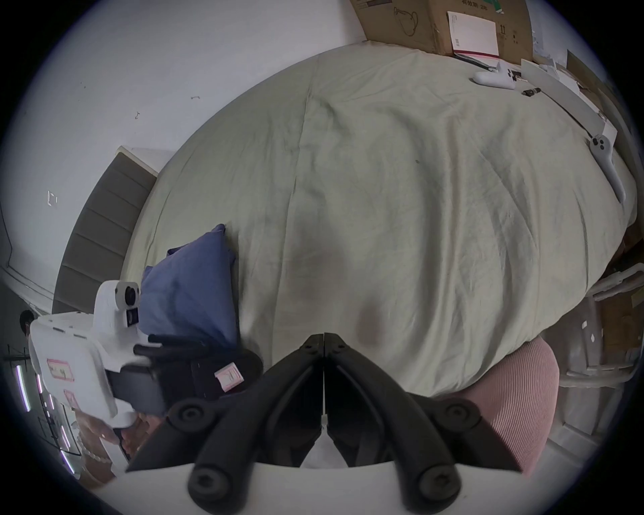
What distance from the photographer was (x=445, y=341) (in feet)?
0.336

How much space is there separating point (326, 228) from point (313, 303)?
0.066 m

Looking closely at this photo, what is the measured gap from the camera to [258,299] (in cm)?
17.2

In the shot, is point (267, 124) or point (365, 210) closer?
point (365, 210)

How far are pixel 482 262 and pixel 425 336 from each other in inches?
2.69

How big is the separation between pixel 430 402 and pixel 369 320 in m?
0.082

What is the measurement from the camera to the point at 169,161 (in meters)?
0.801

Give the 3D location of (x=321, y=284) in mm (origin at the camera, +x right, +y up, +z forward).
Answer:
(0, -21, 152)

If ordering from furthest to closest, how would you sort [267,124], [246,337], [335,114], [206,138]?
[206,138]
[267,124]
[335,114]
[246,337]

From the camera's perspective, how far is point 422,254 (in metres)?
0.127

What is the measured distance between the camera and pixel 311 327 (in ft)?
0.469

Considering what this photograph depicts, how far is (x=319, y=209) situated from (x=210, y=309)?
0.138 meters

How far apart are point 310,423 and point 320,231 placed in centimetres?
14.5

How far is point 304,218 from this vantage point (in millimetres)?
183

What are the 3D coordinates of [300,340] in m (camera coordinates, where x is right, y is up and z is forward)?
(-0.017, -0.066, 0.142)

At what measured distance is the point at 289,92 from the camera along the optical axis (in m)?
0.362

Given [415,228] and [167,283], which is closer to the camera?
[415,228]

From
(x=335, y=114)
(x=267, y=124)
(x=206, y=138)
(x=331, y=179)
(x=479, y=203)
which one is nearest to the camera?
(x=479, y=203)

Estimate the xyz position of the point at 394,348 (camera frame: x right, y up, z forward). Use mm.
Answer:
(50, -62, 115)

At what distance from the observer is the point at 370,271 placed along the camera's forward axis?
140 millimetres

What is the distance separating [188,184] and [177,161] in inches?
17.79

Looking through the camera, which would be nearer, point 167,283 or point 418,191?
point 418,191

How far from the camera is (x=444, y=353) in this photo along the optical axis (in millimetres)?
100
